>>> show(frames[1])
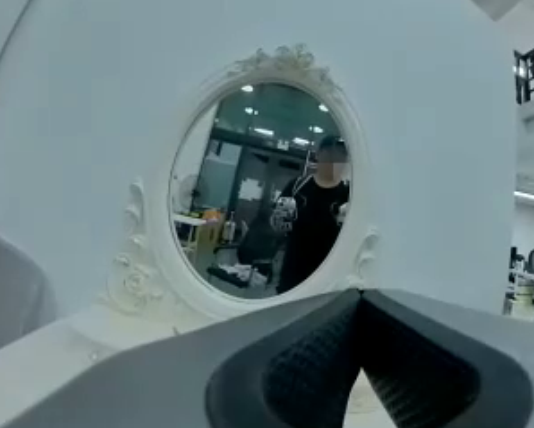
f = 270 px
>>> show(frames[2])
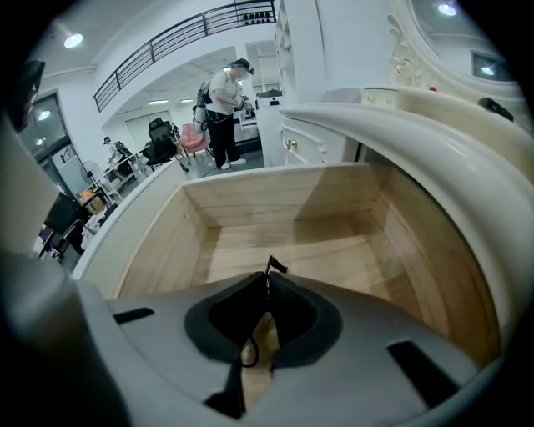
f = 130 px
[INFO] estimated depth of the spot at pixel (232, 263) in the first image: 27.9 in.
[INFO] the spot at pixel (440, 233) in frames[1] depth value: 26.5 in.
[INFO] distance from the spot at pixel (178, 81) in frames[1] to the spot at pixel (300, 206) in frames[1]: 18.4 in.
